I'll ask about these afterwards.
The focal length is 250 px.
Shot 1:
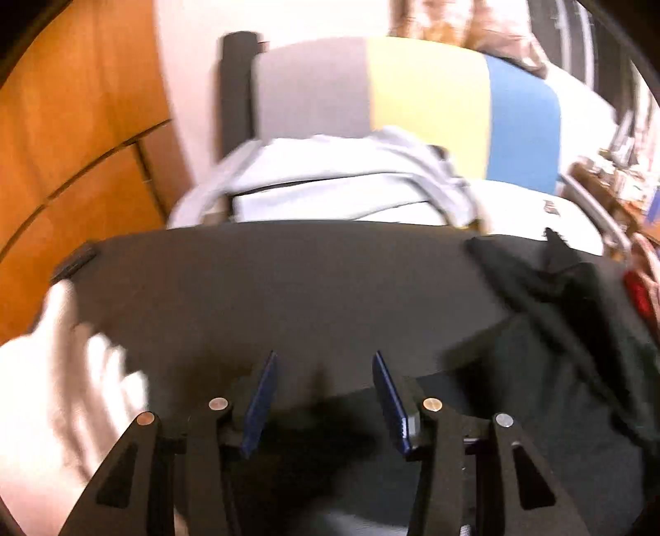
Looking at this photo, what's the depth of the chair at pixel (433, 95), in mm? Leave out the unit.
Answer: 550
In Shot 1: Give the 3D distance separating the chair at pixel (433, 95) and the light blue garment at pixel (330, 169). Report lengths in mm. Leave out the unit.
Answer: 436
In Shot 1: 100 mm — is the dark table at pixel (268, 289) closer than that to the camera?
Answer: No.
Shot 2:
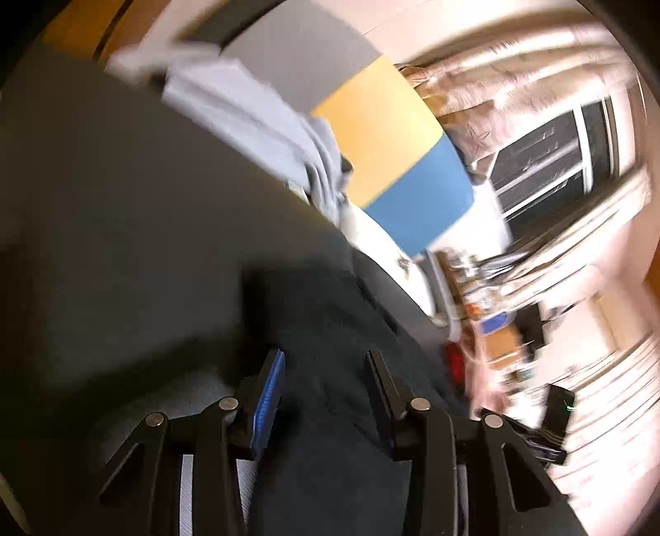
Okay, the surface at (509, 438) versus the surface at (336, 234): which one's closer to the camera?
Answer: surface at (509, 438)
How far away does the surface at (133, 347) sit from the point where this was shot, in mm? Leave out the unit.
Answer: 112
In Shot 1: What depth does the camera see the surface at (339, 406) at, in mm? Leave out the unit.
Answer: 184
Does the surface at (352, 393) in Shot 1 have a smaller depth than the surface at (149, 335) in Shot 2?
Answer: No.
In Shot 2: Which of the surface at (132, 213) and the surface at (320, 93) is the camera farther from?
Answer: surface at (320, 93)
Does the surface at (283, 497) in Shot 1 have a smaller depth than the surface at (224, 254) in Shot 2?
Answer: Yes.
